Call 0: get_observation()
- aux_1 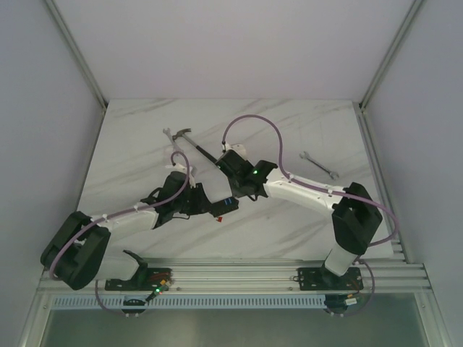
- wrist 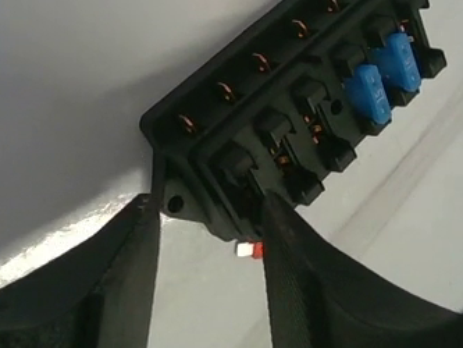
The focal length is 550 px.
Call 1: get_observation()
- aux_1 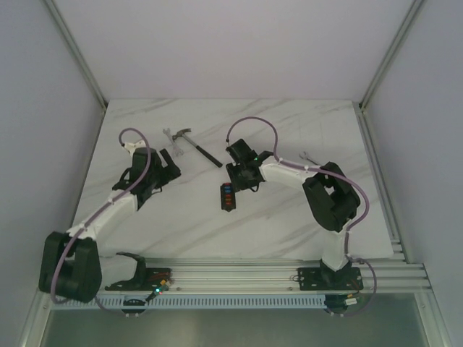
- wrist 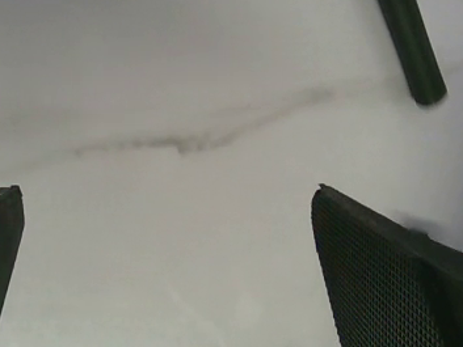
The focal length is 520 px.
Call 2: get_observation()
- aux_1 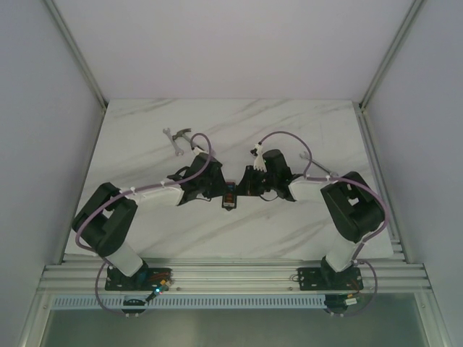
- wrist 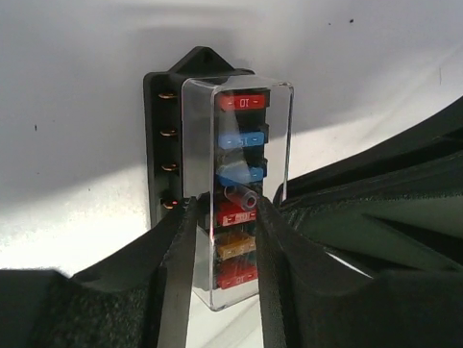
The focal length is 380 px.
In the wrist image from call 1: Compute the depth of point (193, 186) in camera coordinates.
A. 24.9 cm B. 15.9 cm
A.
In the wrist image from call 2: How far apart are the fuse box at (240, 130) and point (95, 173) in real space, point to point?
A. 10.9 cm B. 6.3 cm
B.
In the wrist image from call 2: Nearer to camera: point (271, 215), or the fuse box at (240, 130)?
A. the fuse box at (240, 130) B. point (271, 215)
B.
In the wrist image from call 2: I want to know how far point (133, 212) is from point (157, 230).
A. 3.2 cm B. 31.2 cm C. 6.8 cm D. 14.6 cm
C.
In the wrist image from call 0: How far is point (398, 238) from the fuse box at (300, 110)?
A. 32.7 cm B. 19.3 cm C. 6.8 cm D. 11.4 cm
D.
